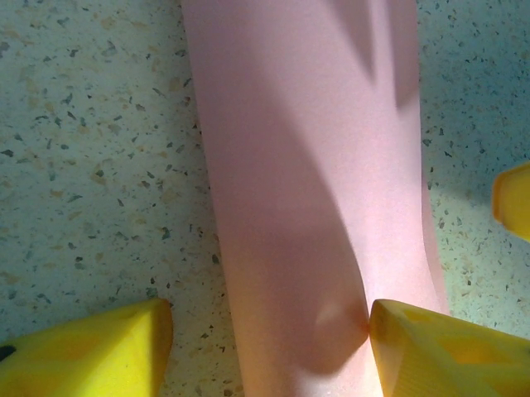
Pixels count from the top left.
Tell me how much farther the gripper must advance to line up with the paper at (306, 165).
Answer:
1.1 in
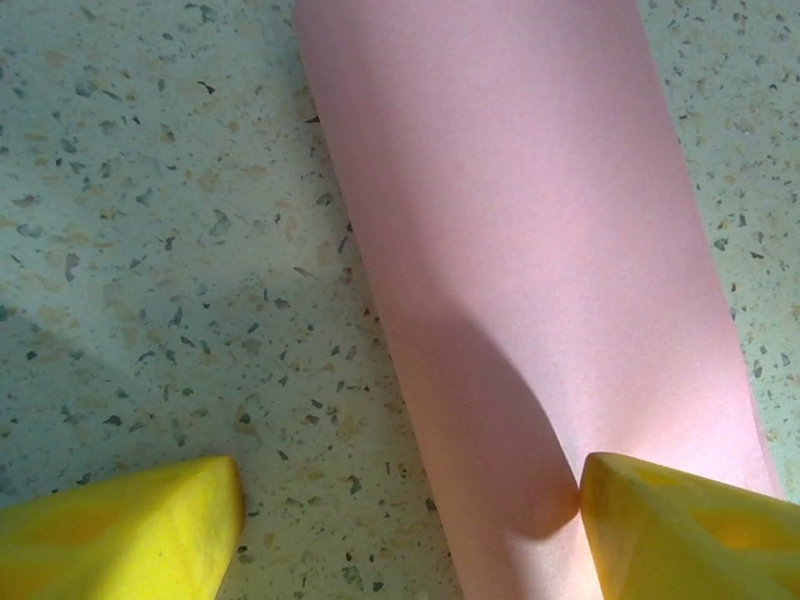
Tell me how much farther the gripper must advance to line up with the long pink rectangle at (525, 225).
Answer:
1.3 in
